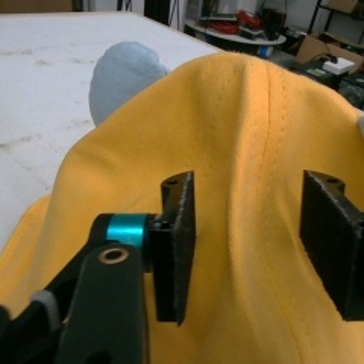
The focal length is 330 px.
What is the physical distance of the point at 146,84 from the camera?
0.450ft

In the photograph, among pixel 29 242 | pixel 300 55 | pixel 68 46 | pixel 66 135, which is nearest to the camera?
pixel 29 242

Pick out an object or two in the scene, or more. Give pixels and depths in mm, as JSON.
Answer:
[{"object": "cap", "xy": [251, 114], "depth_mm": 111}]

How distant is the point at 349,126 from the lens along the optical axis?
108mm

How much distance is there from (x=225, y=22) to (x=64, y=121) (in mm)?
2620

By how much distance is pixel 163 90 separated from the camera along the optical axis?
12.7 cm

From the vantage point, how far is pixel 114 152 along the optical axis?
0.411ft

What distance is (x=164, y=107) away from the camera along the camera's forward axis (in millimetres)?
128

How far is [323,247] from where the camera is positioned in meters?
0.080

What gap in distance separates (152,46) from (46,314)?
0.485 m

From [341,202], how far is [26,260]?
15.7 centimetres

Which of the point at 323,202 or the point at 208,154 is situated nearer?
the point at 323,202

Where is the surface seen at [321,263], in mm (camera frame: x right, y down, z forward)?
(36, 21, 83)

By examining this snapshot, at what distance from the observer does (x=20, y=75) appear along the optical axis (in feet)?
1.156

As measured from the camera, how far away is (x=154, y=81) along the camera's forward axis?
0.445ft

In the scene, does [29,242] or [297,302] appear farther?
[29,242]

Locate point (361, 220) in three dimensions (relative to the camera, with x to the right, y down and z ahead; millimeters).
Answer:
(38, 8, 67)

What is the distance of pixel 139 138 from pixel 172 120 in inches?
0.55
